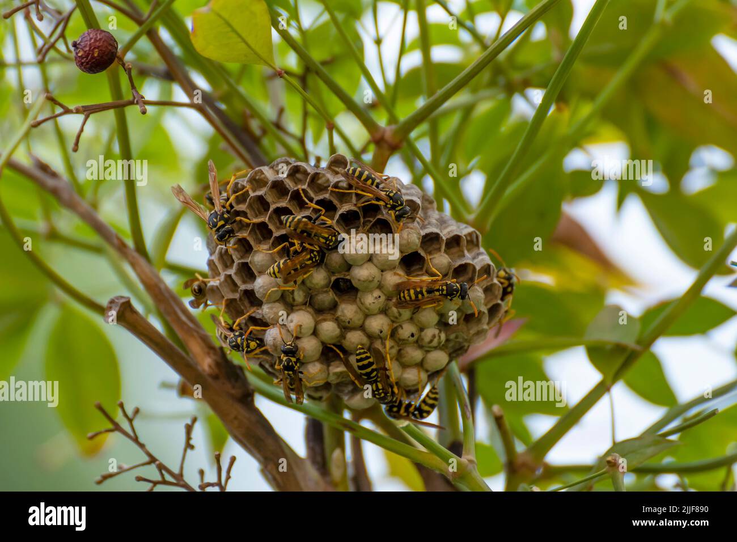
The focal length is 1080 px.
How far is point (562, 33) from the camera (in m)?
0.288
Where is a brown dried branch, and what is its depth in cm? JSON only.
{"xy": [105, 107], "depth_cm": 20.3}
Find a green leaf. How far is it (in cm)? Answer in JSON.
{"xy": [83, 376], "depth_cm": 32.7}
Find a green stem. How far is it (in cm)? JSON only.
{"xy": [348, 426], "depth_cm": 22.2}
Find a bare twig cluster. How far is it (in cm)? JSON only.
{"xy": [153, 460], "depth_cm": 22.9}
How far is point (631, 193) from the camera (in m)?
0.335
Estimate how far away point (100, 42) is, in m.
0.201
